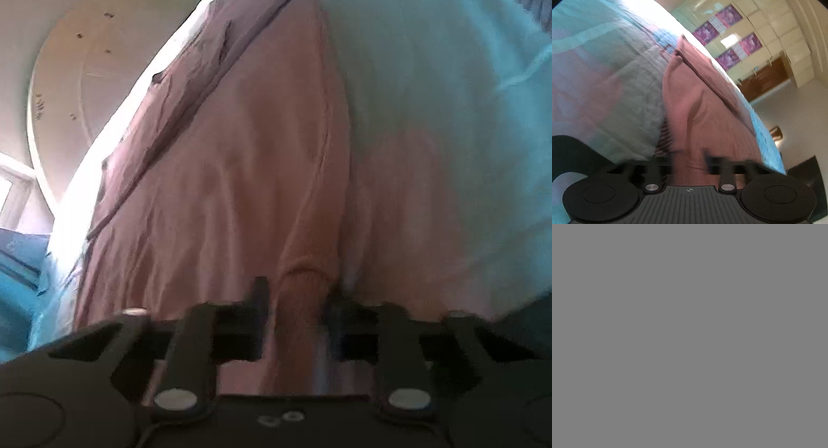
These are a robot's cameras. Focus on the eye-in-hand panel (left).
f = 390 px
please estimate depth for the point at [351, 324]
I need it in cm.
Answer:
approximately 9.8 centimeters
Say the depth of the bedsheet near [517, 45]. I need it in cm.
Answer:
approximately 13.7 centimeters
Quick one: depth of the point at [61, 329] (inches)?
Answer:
approximately 24.7 inches
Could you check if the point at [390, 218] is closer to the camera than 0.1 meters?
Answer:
no
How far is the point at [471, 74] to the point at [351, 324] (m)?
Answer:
approximately 0.129 meters
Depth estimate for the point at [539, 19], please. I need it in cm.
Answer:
approximately 13.0 centimeters
